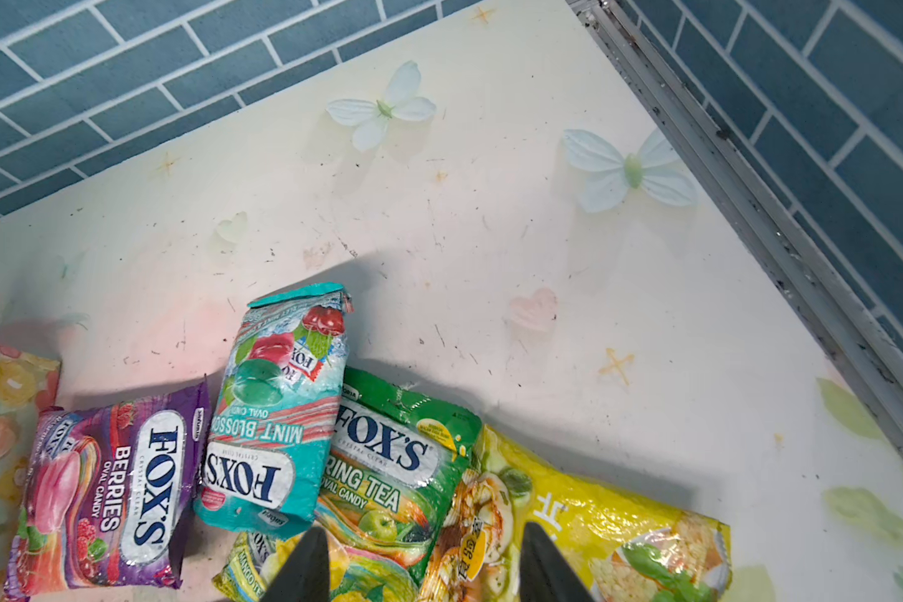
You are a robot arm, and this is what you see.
To be in line with the purple packet at <112, 468>, the fingertips should slide 8.9 inches left.
Only counting the approach direction, the purple packet at <112, 468> is forward of the fingertip plane by 6.5 inches.
